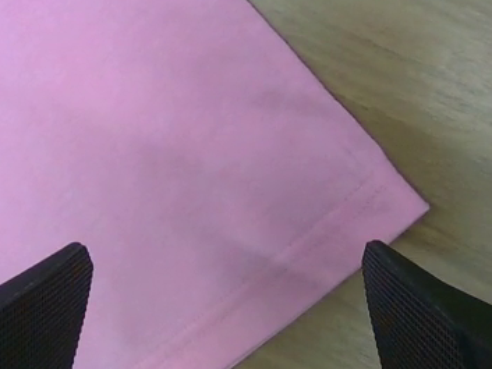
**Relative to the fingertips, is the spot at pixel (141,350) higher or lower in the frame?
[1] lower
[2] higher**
[1]

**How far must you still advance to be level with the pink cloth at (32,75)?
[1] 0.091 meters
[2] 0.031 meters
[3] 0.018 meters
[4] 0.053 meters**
[1]

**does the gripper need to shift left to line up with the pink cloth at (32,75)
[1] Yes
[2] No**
[1]

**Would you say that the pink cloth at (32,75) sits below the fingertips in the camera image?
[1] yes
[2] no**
[2]

